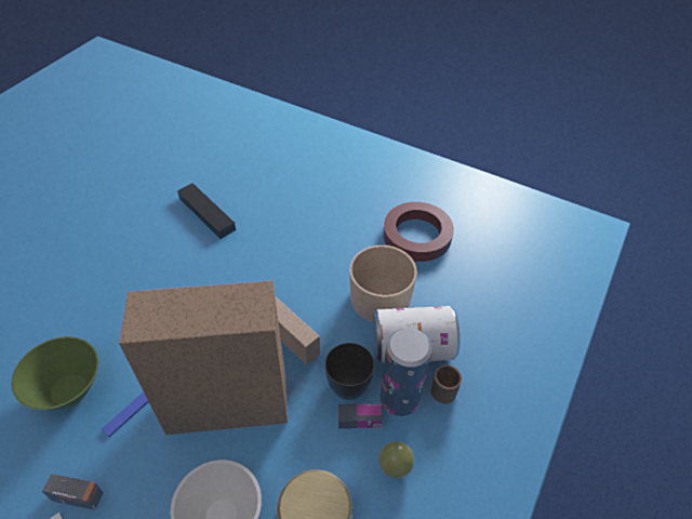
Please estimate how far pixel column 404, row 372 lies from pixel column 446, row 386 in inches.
5.2
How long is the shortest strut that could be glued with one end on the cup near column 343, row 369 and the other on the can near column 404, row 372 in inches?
0.5
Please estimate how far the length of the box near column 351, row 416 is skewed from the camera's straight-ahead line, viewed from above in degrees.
88
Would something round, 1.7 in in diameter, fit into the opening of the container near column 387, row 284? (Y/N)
Y
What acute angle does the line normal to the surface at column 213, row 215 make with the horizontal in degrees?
89
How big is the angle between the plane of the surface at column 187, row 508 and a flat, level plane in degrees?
53
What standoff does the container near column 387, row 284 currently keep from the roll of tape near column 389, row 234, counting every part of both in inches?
1.8
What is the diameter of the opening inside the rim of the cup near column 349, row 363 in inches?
2.4
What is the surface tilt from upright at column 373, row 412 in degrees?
90
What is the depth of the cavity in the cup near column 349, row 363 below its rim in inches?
2.0
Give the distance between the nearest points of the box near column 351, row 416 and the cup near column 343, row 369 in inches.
0.5
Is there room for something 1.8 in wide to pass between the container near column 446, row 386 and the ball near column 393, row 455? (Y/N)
Y
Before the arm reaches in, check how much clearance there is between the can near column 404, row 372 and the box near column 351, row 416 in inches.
0.2
